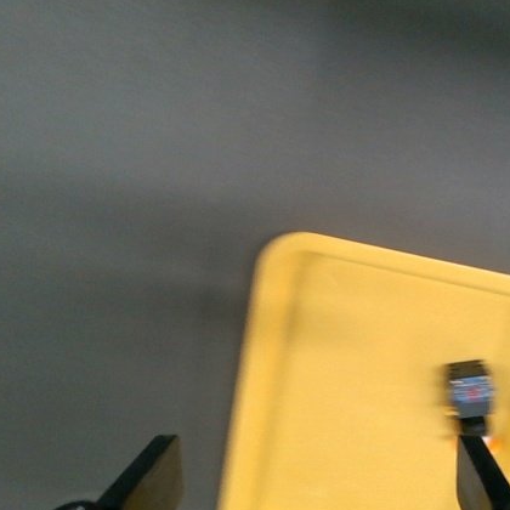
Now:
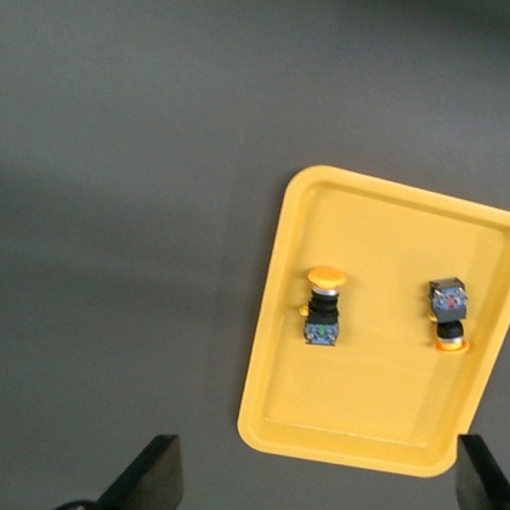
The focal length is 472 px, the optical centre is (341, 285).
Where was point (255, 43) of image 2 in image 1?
[221, 85]
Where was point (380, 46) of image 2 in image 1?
[375, 81]
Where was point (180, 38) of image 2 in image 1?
[133, 84]
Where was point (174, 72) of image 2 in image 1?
[128, 124]
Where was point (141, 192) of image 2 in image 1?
[99, 262]
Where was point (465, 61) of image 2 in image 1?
[485, 94]
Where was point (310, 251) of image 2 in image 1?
[297, 329]
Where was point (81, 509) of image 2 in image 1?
on the gripper
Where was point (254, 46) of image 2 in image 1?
[220, 89]
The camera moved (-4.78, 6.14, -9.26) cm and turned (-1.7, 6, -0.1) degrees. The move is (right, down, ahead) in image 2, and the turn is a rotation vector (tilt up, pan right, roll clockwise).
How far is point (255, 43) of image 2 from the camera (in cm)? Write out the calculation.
Match in image 1: (221, 85)
Lens distortion: small
Corrected for the turn = (221, 85) rotated by (1.7, -6, 0.1) degrees = (165, 61)
Parallax in x = 165 − 255 = -90 px
Pixels from centre = 165 − 341 = -176 px
Depth = (focal length × move right − pixels from centre × move ahead) ÷ parallax = (472 × (-4.78) − (-176) × (-9.26)) ÷ (-90) = (-2256.16 − 1629.76) ÷ (-90) = -3885.92 ÷ (-90) = 43.2 cm
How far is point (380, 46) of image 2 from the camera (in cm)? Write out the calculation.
Match in image 1: (375, 81)
Lens distortion: small
Corrected for the turn = (375, 81) rotated by (1.7, -6, 0.1) degrees = (326, 65)
Parallax in x = 326 − 380 = -54 px
Pixels from centre = 326 − 341 = -15 px
Depth = (focal length × move right − pixels from centre × move ahead) ÷ parallax = (472 × (-4.78) − (-15) × (-9.26)) ÷ (-54) = (-2256.16 − 138.9) ÷ (-54) = -2395.06 ÷ (-54) = 44.4 cm
